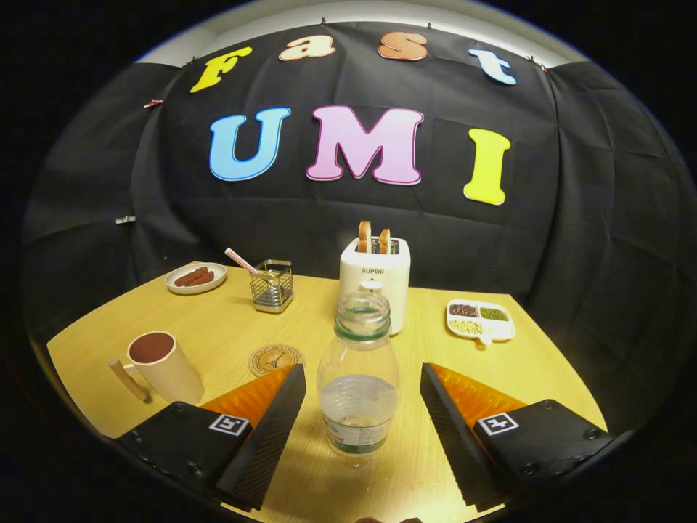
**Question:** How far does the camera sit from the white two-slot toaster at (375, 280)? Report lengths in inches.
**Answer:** 15

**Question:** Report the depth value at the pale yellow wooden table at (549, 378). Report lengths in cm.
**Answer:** 24

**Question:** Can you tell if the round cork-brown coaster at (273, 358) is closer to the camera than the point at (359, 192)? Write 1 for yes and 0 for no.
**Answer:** 1

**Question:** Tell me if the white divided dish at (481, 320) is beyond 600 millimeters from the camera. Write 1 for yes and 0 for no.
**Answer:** 0

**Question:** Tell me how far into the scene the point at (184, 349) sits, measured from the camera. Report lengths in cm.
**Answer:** 33

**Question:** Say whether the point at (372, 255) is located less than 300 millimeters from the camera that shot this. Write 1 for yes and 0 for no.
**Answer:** 0

